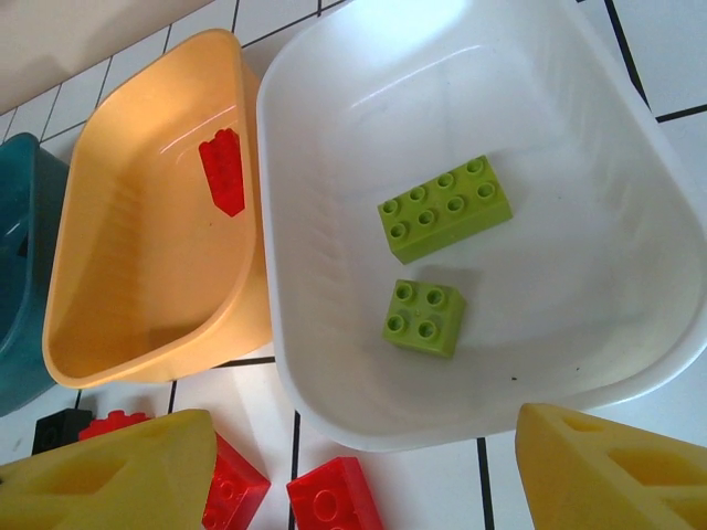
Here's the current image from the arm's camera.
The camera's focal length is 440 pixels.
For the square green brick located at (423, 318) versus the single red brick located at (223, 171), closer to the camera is the square green brick.
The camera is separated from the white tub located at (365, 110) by 29.9 centimetres.
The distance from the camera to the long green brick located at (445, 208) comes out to 22.1 centimetres.
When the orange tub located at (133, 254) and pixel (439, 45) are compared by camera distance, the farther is the orange tub located at (133, 254).
